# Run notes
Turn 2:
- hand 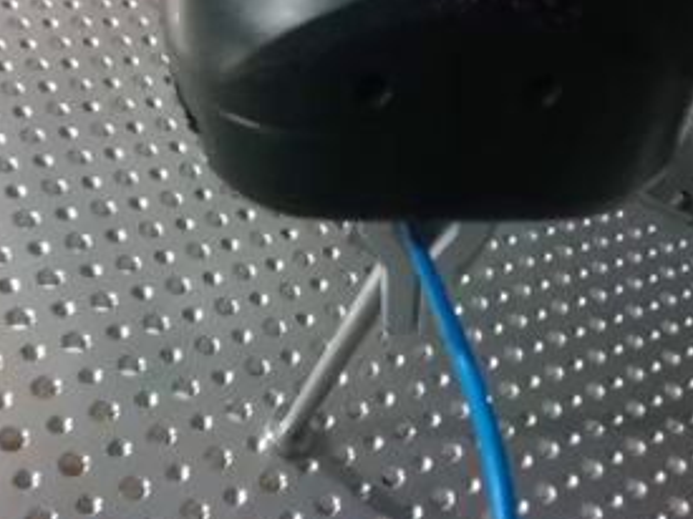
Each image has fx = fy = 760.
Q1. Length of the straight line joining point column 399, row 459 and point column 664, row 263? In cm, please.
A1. 21.2

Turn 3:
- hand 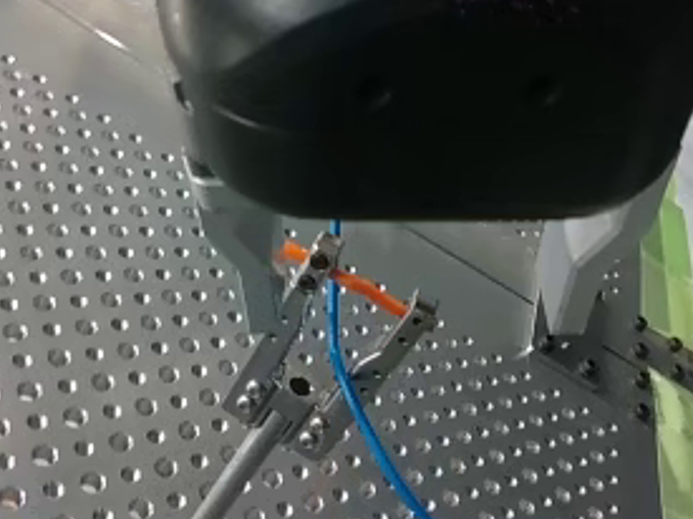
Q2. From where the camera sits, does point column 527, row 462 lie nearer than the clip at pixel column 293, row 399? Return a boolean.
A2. false

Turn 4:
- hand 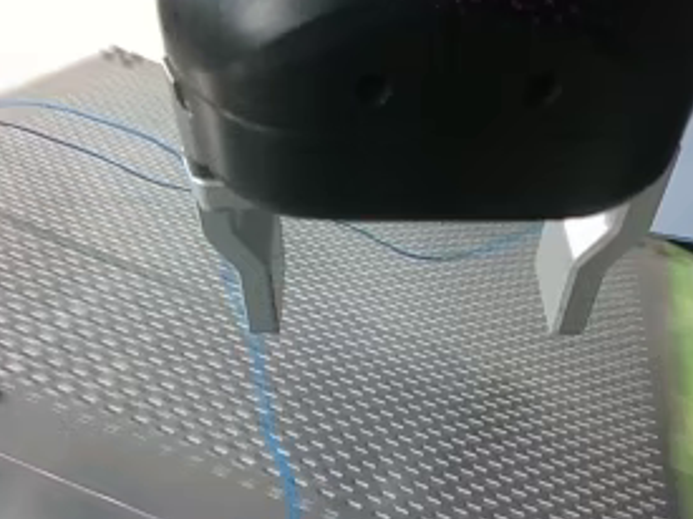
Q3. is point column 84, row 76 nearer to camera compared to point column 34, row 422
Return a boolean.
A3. false

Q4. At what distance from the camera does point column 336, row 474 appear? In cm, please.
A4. 53.8

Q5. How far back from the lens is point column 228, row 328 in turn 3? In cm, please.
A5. 36.3

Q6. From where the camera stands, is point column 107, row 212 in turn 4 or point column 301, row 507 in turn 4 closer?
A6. point column 301, row 507 in turn 4

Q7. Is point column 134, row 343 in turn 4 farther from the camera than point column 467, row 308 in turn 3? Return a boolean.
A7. true

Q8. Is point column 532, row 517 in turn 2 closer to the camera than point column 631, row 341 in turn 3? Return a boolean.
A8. true

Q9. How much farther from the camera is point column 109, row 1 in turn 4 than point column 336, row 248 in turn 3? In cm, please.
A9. 140.8

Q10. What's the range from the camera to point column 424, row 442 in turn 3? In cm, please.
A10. 37.2

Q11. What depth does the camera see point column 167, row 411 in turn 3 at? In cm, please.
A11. 31.7

